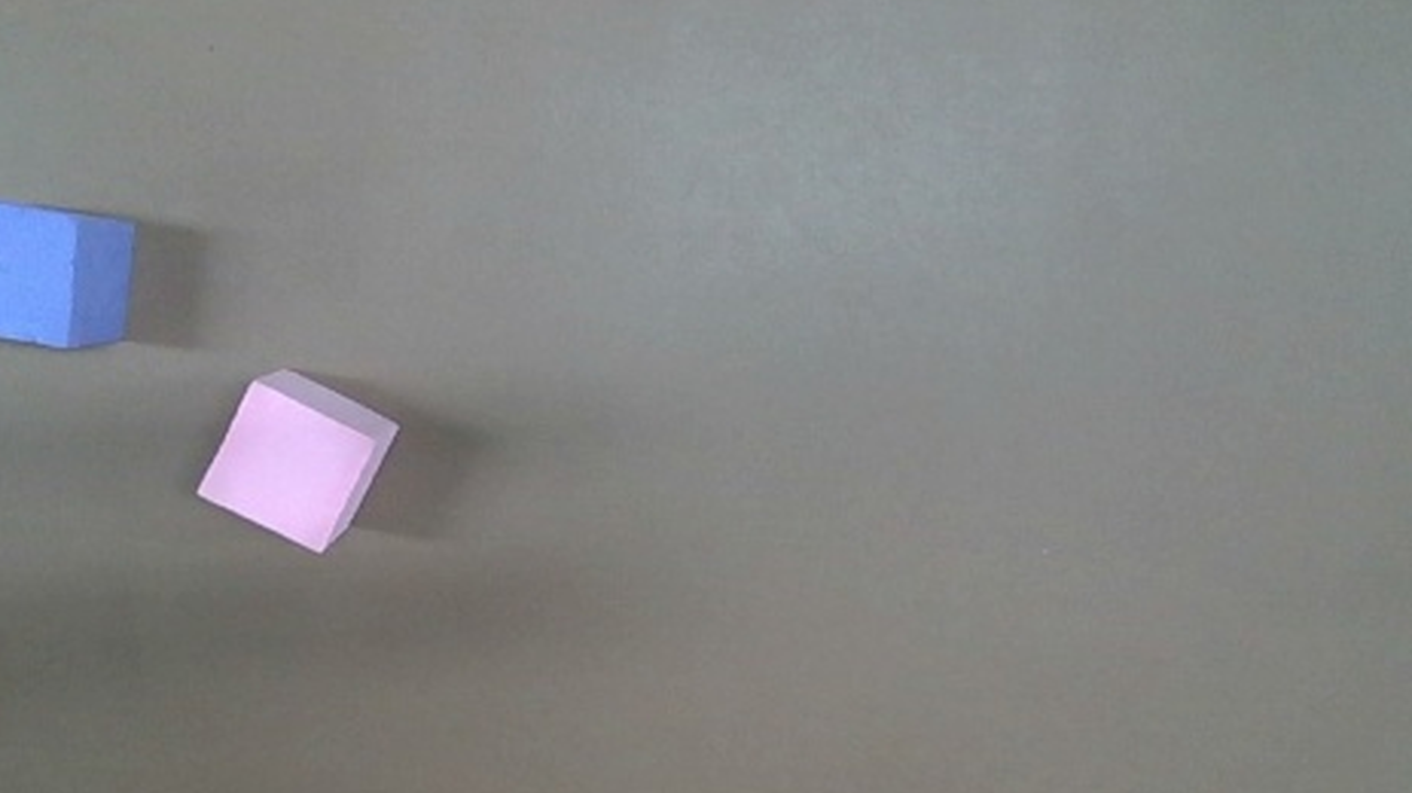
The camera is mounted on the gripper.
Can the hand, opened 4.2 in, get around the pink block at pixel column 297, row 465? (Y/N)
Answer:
Y
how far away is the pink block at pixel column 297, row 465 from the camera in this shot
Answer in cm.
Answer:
I'd say 52.7 cm.
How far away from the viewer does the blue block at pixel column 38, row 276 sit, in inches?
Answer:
20.2 in from the camera.
